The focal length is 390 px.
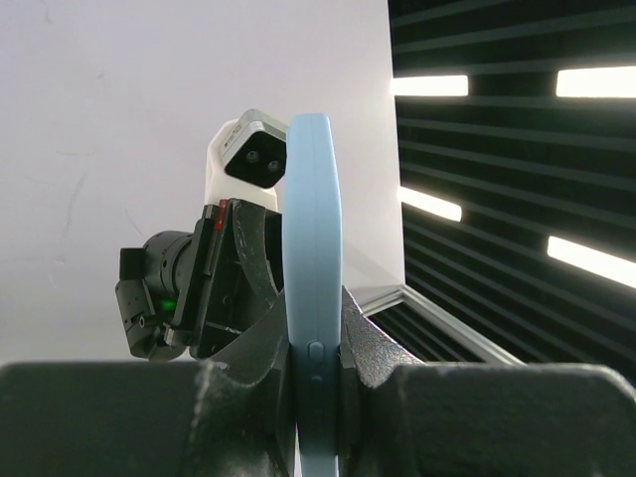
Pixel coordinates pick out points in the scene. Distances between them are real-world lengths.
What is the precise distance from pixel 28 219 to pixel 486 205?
255.3cm

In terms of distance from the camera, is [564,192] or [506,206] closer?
[564,192]

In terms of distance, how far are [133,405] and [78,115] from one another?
0.755 metres

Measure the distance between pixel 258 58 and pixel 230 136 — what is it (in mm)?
552

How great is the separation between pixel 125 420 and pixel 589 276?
258.9 cm

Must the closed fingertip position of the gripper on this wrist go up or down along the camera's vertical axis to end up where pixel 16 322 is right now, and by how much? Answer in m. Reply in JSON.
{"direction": "down", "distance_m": 0.126}

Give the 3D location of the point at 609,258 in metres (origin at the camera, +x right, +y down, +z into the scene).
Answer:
(1.506, 0.073, 2.020)

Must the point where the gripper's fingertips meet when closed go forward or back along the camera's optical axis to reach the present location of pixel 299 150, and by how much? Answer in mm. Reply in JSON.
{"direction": "back", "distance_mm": 54}

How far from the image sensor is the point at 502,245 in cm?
263.0

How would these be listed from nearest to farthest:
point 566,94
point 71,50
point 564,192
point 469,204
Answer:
point 71,50 → point 566,94 → point 564,192 → point 469,204

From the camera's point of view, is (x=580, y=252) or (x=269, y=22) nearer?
(x=269, y=22)

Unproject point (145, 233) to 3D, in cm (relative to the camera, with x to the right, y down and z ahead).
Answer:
(-34.0, -2.3, 74.8)

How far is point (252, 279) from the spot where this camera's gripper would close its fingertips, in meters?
0.093

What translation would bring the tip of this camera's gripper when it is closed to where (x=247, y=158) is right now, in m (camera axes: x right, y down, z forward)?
(-0.045, -0.072, 0.096)

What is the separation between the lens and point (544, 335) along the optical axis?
2671 mm

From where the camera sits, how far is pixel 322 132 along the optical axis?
0.331ft

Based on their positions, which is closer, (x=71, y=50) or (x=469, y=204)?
(x=71, y=50)

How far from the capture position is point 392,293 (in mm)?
1064

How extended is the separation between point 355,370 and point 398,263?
988mm

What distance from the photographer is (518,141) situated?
2.180 m

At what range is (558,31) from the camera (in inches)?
67.25

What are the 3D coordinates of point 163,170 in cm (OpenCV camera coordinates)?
(-29.4, -13.8, 72.1)

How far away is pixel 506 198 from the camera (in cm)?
244.2

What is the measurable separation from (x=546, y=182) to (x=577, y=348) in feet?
3.573

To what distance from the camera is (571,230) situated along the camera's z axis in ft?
6.996

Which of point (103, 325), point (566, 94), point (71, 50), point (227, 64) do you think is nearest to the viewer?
point (71, 50)

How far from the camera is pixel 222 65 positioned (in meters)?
0.701
